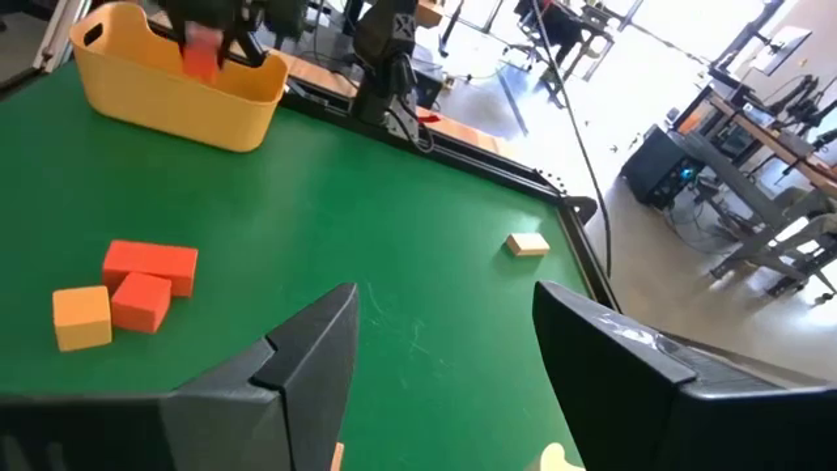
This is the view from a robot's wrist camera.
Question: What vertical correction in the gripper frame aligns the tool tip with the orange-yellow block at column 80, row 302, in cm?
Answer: 8.6 cm down.

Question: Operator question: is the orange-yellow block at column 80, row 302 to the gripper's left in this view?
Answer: Yes.

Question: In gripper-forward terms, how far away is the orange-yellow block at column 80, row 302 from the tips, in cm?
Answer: Roughly 15.0 cm.

